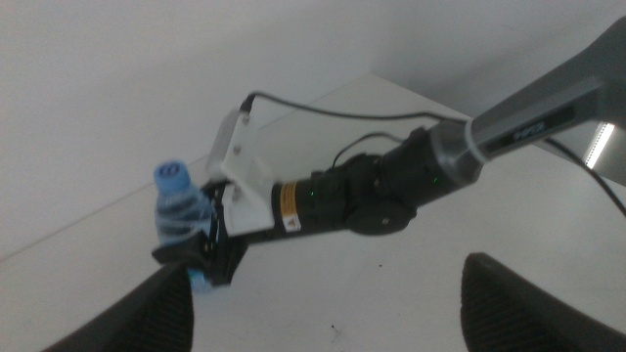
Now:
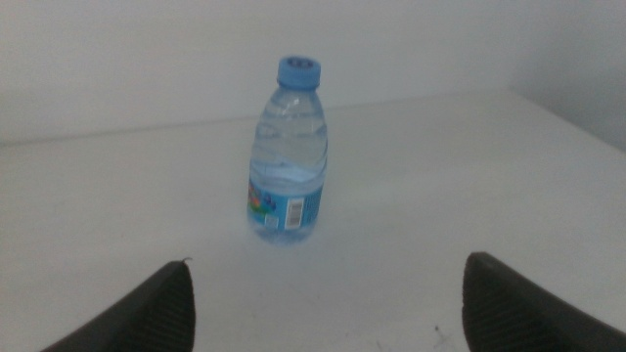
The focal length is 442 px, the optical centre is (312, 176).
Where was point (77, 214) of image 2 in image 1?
[49, 323]
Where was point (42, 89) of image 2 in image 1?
out of view
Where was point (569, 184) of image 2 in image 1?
hidden
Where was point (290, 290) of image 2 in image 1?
[228, 328]
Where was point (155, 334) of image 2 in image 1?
on the gripper
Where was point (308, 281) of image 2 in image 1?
[239, 315]
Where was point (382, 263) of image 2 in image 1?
[290, 280]
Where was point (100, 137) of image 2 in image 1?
[39, 243]
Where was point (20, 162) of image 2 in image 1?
out of view
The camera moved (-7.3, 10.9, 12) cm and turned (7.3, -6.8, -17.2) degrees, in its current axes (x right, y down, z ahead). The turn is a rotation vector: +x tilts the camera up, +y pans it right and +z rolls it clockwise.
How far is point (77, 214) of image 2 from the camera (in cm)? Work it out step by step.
Match in image 1: (49, 323)
Lens distortion: small
Without the rotation = (49, 323) rotated by (-7.3, 6.8, 17.2) degrees = (69, 299)
Shift in y = 299 - 214 = 85 px
Pixels from centre = 299 - 176 = 123 px
Depth = (focal length × move down - pixels from centre × move ahead) / shift = (442 × 10.9 - 123 × 12) / 85 = (4817.8 - 1476) / 85 = 3341.8 / 85 = 39.3 cm
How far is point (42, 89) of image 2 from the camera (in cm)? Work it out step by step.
Match in image 1: out of view, so can't triangulate
Depth ≈ 45.5 cm
